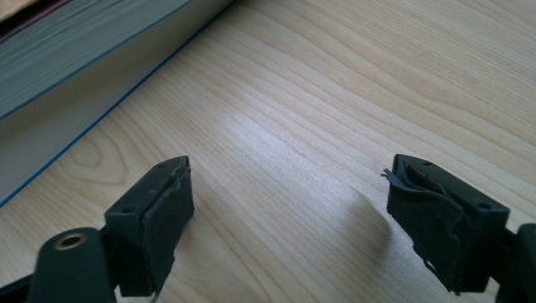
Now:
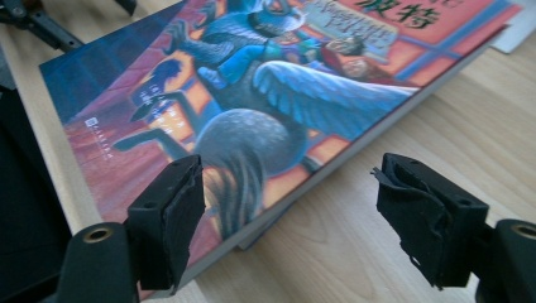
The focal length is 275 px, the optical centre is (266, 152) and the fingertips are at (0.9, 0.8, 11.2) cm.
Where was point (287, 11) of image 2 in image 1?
out of view
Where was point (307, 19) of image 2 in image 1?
out of view
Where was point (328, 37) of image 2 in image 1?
out of view
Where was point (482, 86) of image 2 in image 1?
out of view
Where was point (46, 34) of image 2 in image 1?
out of view
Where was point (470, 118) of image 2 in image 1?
[327, 10]
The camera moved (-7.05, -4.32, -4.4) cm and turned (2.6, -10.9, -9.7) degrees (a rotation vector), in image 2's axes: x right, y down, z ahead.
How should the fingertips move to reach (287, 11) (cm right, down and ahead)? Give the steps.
In image 1: out of view, so can't triangulate
Estimated depth ≈ 19.0 cm
Right of the camera = (x - centre x) * depth / focal length = (287 - 266) * 19.0 / 275 = 1.5 cm
Down from the camera = (y - centre y) * depth / focal length = (11 - 152) * 19.0 / 275 = -9.7 cm
From the fingertips = (right, down, depth) - fingertips = (1.5, -9.7, 19.0) - (0.9, 0.8, 11.2) = (0.6, -10.5, 7.8) cm
Between the fingers? no
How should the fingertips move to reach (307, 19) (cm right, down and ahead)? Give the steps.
In image 1: out of view, so can't triangulate
Estimated depth ≈ 18.4 cm
Right of the camera = (x - centre x) * depth / focal length = (307 - 266) * 18.4 / 275 = 2.7 cm
Down from the camera = (y - centre y) * depth / focal length = (19 - 152) * 18.4 / 275 = -8.9 cm
From the fingertips = (right, down, depth) - fingertips = (2.7, -8.9, 18.4) - (0.9, 0.8, 11.2) = (1.8, -9.7, 7.2) cm
Between the fingers? no
